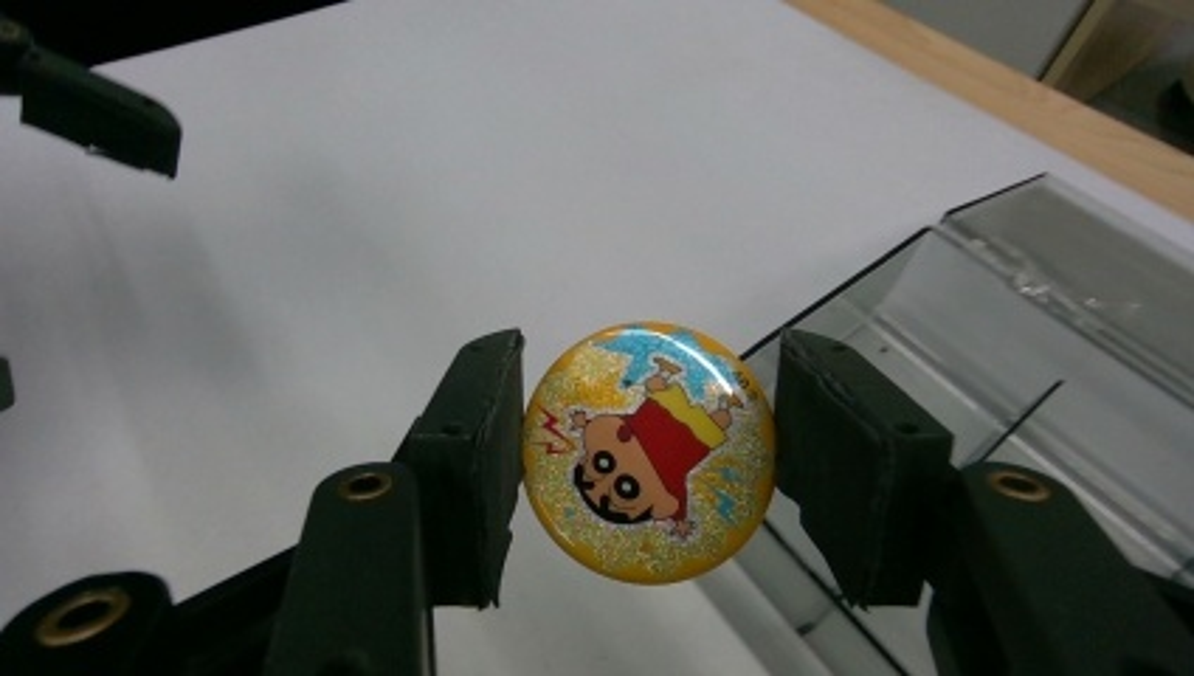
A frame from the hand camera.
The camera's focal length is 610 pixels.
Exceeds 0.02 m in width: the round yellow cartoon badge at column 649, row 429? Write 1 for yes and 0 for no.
1

